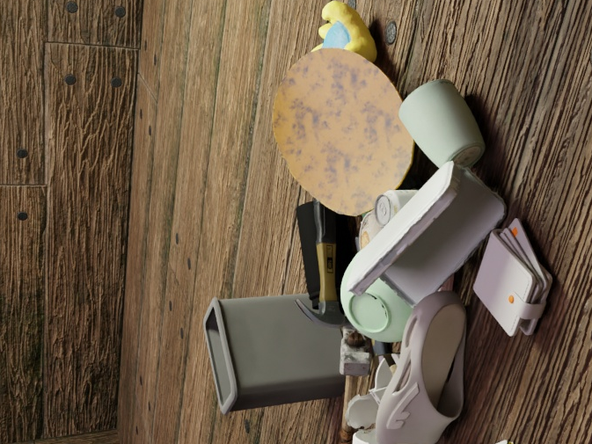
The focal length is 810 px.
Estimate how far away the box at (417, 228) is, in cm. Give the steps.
Edges: (472, 172), (355, 295)
Real size parallel to the image plane ≈ 21.6 cm
Size in the image = √((472 - 355)² + (295 - 172)²) = 170 px
Distance from the camera = focal length · real size / size in the image = 810 · 21.6 / 170 = 102.9 cm
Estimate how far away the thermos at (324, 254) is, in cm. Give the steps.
Edges: (317, 201), (337, 323)
Real size parallel to the image plane ≈ 21.4 cm
Size in the image = √((337 - 317)² + (323 - 201)²) = 124 px
Distance from the camera = focal length · real size / size in the image = 810 · 21.4 / 124 = 139.8 cm
